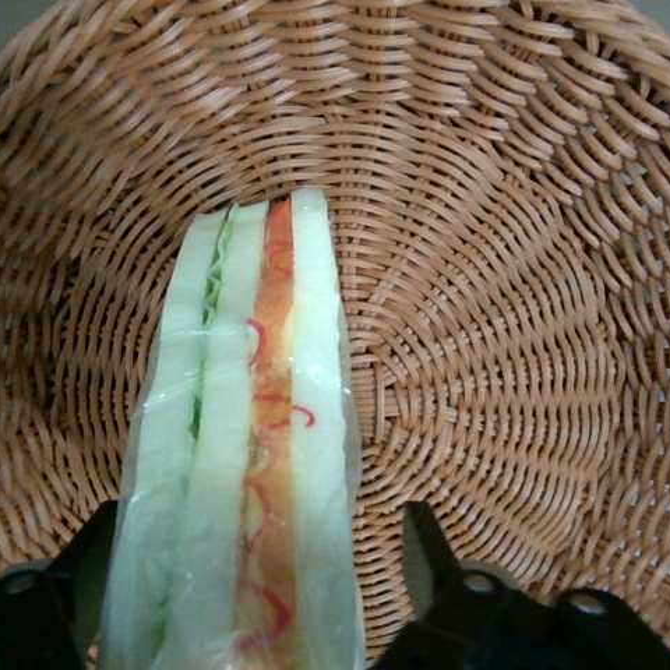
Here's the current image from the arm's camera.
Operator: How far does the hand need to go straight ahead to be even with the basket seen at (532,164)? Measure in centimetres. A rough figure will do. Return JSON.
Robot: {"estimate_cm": 5}
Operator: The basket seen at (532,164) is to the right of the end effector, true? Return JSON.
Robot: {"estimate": true}
